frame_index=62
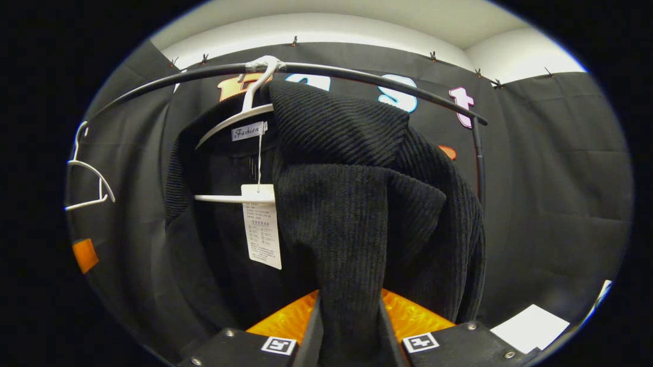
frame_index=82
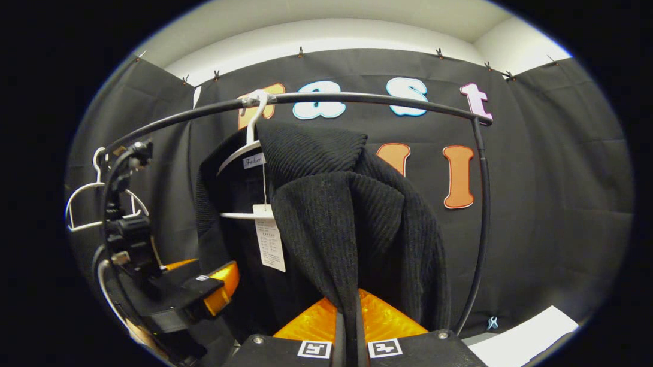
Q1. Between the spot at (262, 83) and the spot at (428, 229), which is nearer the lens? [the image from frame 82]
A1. The spot at (428, 229).

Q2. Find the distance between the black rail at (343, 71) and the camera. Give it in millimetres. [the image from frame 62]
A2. 230 millimeters.

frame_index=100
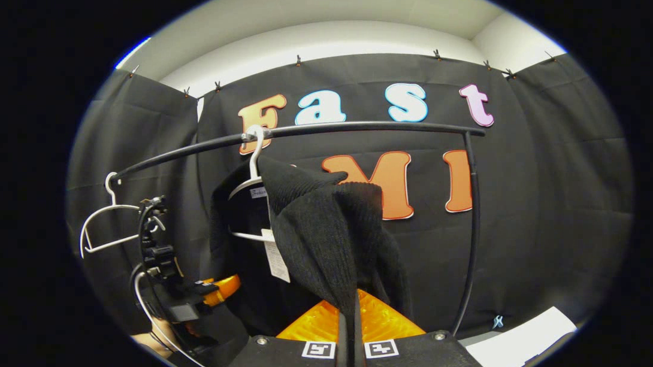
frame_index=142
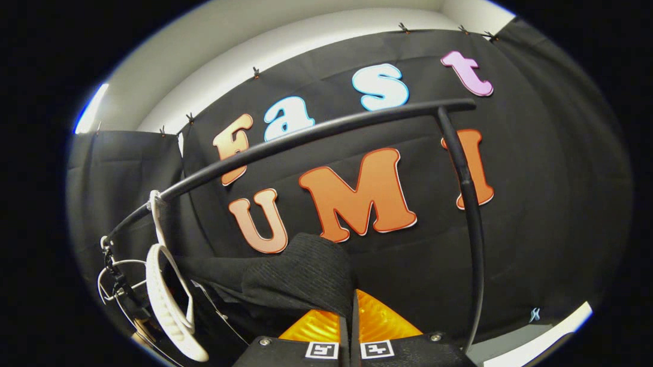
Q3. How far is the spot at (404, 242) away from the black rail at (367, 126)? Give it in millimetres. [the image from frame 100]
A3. 705 millimeters.

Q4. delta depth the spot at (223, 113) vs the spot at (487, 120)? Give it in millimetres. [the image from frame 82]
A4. 648 millimeters.

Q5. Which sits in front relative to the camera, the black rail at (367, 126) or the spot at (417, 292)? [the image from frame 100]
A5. The black rail at (367, 126).

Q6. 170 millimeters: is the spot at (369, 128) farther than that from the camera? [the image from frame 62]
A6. Nope.

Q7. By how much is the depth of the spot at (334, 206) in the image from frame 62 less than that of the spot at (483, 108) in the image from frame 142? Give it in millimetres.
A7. 434 millimeters.

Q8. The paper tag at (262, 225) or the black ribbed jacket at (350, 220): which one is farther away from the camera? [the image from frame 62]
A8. The paper tag.

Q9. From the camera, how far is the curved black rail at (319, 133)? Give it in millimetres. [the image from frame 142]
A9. 203 millimeters.

